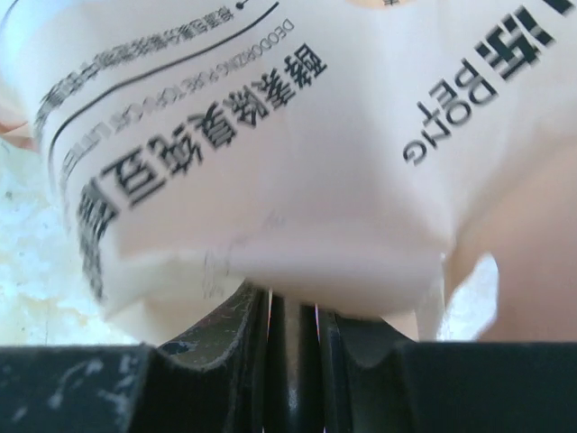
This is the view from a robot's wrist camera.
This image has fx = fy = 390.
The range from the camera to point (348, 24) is 5 inches.
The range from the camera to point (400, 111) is 5 inches.
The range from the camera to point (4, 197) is 10 inches.
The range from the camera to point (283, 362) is 4 inches.
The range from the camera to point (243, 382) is 3 inches.
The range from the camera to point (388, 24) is 5 inches.
